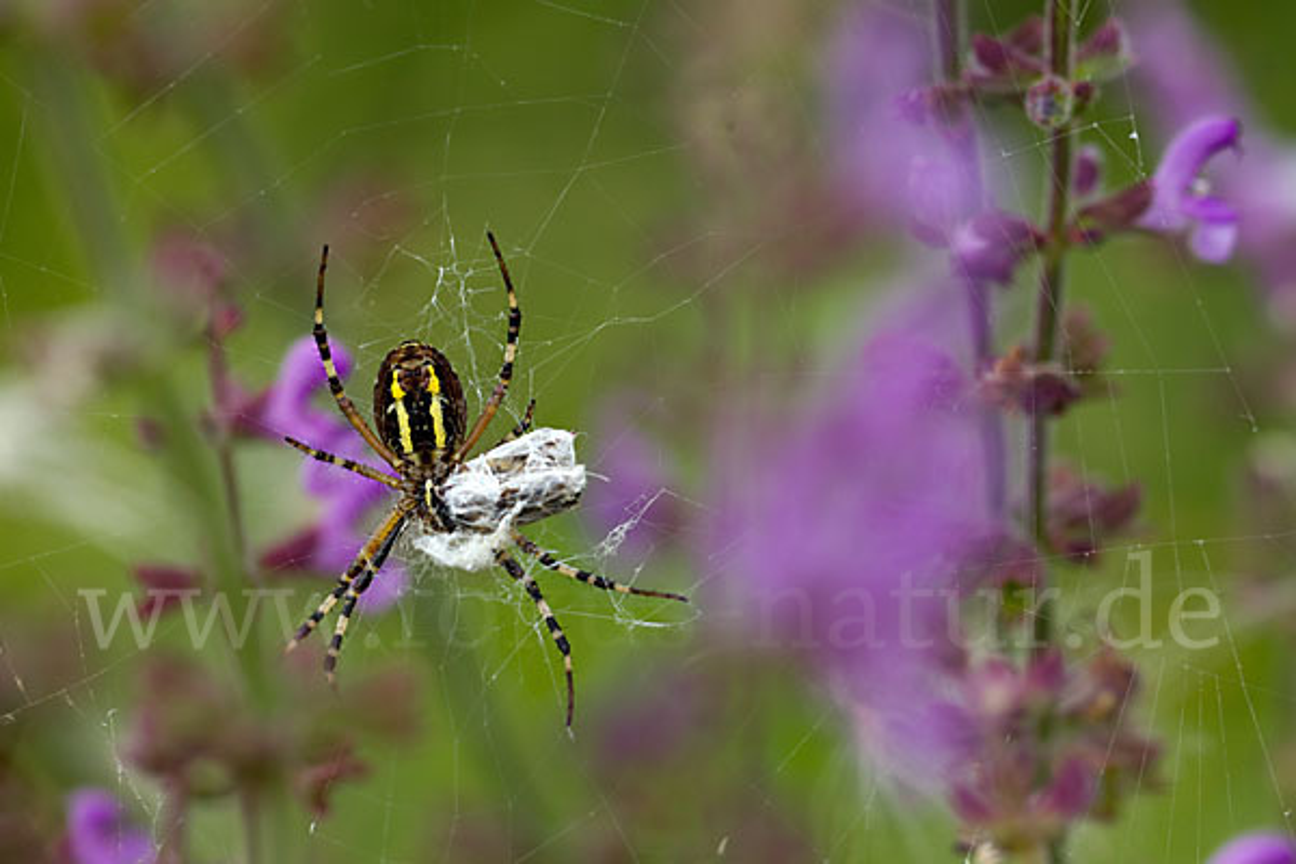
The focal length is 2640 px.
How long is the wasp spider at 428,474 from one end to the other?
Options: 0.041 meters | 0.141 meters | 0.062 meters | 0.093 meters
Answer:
0.041 meters
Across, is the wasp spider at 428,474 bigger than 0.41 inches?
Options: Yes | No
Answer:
Yes
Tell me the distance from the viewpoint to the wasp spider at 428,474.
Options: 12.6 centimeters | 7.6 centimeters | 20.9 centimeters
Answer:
20.9 centimeters
